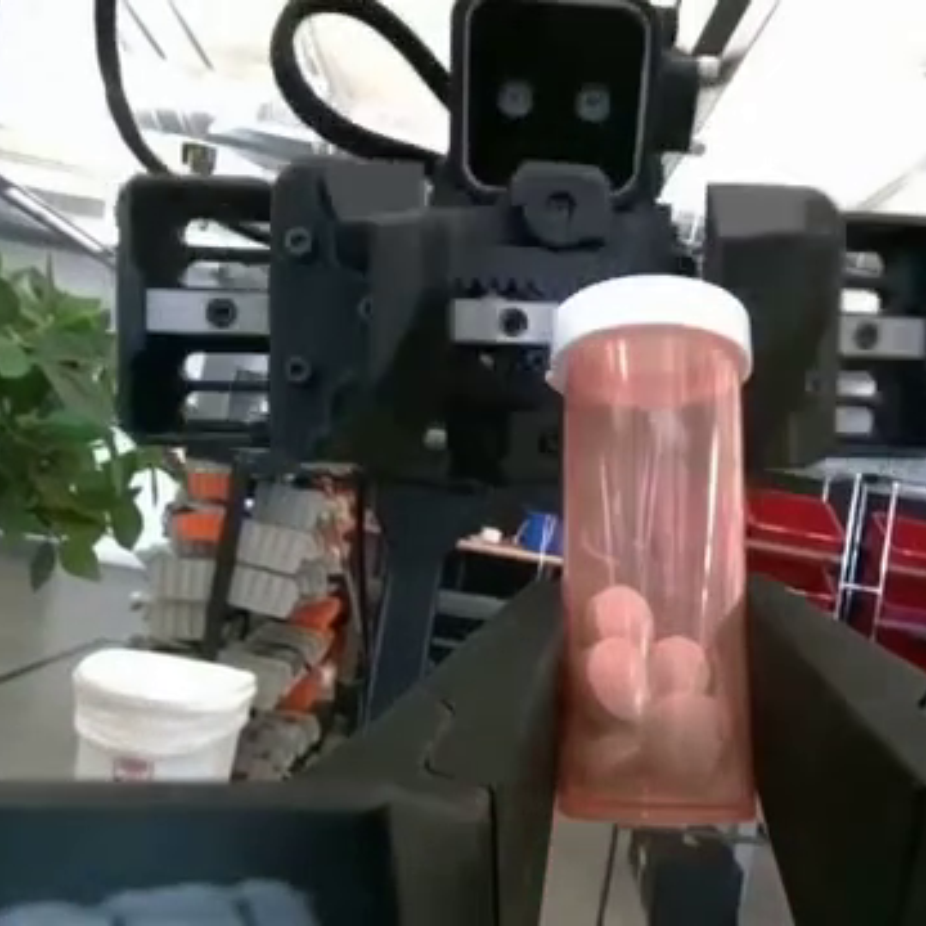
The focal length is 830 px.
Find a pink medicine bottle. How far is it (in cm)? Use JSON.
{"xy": [652, 333], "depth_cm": 10.8}
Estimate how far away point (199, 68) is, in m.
3.809
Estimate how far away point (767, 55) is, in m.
3.276
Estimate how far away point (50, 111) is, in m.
3.929
